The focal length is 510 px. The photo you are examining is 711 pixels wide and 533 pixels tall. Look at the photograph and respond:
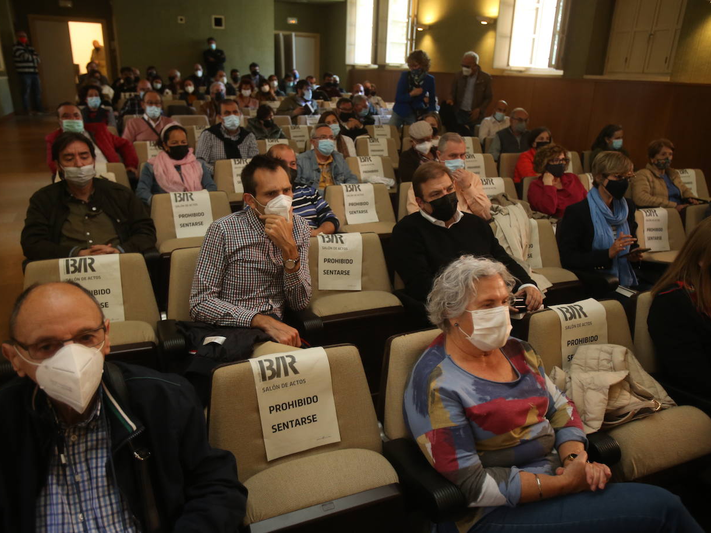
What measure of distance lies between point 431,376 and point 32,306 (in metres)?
1.04

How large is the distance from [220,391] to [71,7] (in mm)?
17890

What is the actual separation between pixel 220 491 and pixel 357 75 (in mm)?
15916

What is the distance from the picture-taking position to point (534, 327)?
189 centimetres

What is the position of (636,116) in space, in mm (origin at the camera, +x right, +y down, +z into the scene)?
(4040, -2166, 7197)

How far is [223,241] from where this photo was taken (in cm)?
212

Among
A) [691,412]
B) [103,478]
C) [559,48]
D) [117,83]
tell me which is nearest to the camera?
[103,478]

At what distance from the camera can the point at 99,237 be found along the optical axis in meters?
2.83

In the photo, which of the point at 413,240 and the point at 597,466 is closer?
the point at 597,466

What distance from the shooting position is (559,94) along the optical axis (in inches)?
337

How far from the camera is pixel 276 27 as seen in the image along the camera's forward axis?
60.0 ft

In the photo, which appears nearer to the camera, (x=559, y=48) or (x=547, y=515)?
(x=547, y=515)

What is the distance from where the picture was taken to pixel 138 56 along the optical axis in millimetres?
14882

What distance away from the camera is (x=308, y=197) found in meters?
3.41

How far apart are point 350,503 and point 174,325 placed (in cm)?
111

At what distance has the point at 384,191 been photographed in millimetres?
3803

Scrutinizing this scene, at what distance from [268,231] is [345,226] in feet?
5.13

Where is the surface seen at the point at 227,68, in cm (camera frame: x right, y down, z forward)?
(-396, -615, 1580)

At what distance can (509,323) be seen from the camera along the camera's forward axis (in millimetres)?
1538

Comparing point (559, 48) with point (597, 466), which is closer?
point (597, 466)

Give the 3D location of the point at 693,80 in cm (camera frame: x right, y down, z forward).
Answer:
(489, -269, 721)

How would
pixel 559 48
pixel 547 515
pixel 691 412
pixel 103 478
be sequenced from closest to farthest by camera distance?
pixel 103 478, pixel 547 515, pixel 691 412, pixel 559 48

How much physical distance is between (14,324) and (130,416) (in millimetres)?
324
